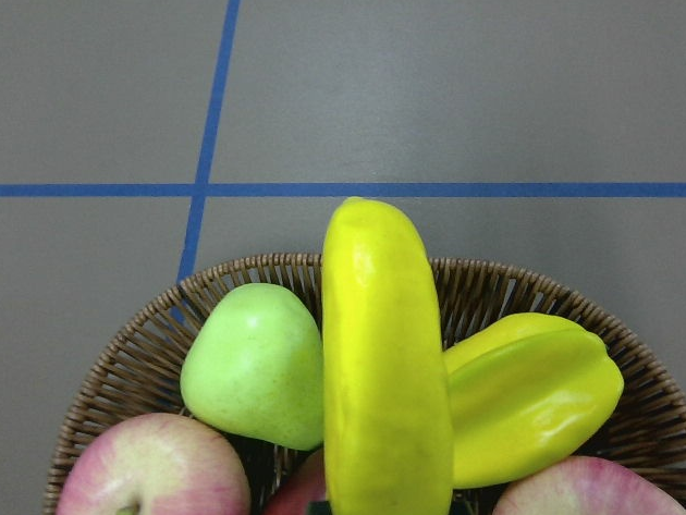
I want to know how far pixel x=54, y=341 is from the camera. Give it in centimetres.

I'd say 32.9 cm.

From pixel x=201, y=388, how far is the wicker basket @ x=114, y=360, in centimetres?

Somewhere around 6.6 cm.

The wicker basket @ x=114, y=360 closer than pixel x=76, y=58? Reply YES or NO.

YES.

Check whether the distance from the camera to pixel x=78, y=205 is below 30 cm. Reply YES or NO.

NO.

